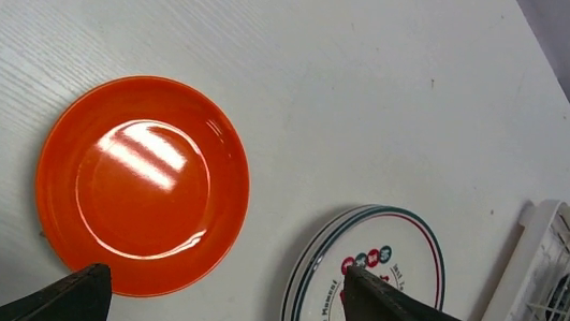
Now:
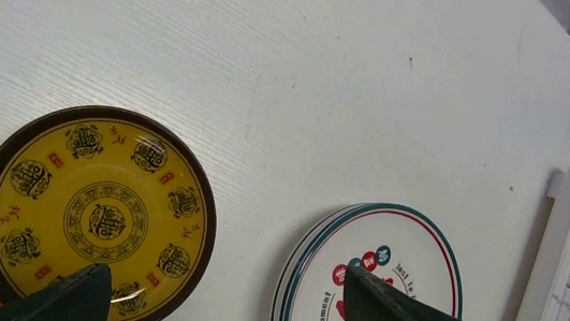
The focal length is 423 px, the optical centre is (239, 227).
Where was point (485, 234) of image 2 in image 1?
[465, 249]
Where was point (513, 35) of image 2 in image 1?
[517, 76]
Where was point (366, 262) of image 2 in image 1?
[370, 258]
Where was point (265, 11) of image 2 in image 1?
[322, 12]
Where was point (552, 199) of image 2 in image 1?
[522, 227]
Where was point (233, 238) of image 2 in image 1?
[260, 219]
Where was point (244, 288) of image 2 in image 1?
[262, 266]
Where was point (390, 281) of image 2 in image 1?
[386, 279]
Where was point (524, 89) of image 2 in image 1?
[517, 126]
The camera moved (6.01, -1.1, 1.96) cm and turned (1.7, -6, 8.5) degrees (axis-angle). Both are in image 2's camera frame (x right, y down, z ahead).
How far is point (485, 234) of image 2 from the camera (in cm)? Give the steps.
Match in image 1: (465, 249)
Lens distortion: small
With the camera's turn undone = (465, 249) rotated by (-1.7, 6, -8.5) degrees = (527, 224)
Parallax in x = 527 - 485 = 42 px
Pixels from centre = 527 - 239 = 288 px
Depth = (focal length * move right - pixels from centre * move ahead) / parallax = (423 * 6.01 - 288 * 1.96) / 42 = (2542.23 - 564.48) / 42 = 1977.75 / 42 = 47.1 cm
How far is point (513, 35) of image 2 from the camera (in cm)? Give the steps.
Match in image 1: (517, 76)
Lens distortion: small
With the camera's turn undone = (517, 76) rotated by (-1.7, 6, -8.5) degrees = (554, 34)
Parallax in x = 554 - 513 = 41 px
Pixels from centre = 554 - 239 = 315 px
Depth = (focal length * move right - pixels from centre * move ahead) / parallax = (423 * 6.01 - 315 * 1.96) / 41 = (2542.23 - 617.4) / 41 = 1924.83 / 41 = 46.9 cm
